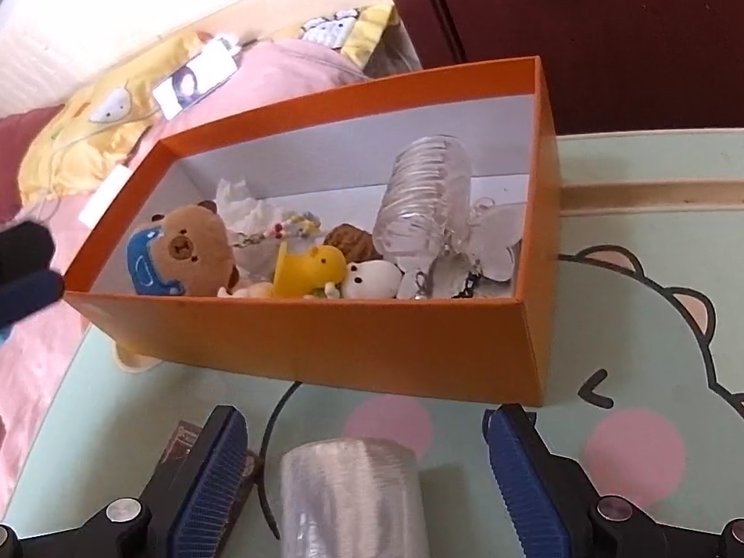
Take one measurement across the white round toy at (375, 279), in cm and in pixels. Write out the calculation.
True size ≈ 2.2 cm
Opposite edges: (345, 279), (401, 279)
Size in the image = 401 − 345 = 56 px
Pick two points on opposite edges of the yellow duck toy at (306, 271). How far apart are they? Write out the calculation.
True size ≈ 2.9 cm
Opposite edges: (275, 270), (346, 273)
Size in the image = √((346 − 275)² + (273 − 270)²) = 71 px
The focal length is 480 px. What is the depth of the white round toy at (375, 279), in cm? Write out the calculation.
Distance = focal length × true size ÷ size in the image = 480 × 2.2 ÷ 56 = 18.9 cm
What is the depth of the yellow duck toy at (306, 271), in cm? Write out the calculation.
Distance = focal length × true size ÷ size in the image = 480 × 2.9 ÷ 71 = 19.6 cm
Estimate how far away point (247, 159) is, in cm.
28.1
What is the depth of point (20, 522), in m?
0.226
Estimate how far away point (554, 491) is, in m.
0.078
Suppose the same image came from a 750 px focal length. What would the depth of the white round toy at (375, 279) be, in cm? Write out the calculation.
Distance = focal length × true size ÷ size in the image = 750 × 2.2 ÷ 56 = 29.5 cm
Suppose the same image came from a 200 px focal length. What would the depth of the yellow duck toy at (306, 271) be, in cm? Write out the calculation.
Distance = focal length × true size ÷ size in the image = 200 × 2.9 ÷ 71 = 8.2 cm
